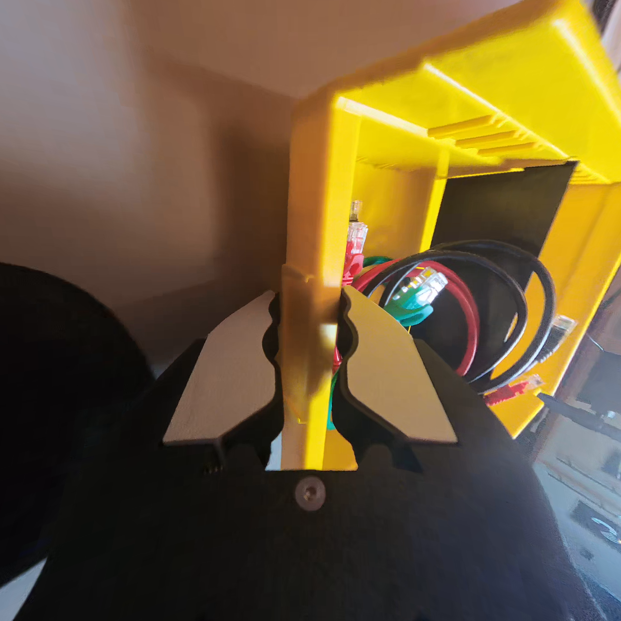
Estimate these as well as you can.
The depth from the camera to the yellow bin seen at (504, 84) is 0.075 meters.
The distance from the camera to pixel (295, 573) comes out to 0.040 meters.
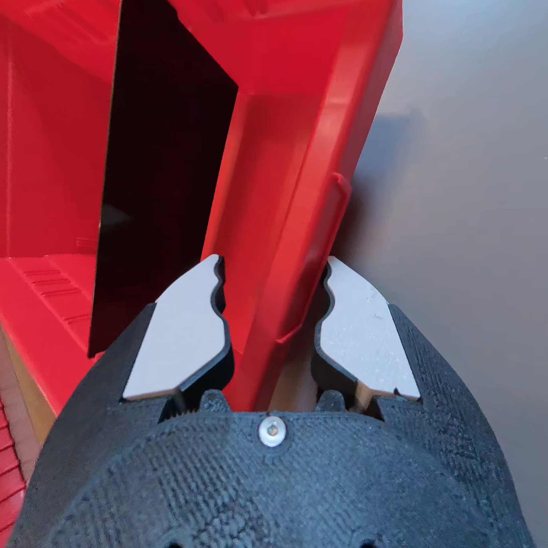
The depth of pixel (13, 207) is 0.212 meters.
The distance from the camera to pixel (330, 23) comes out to 0.090 meters.
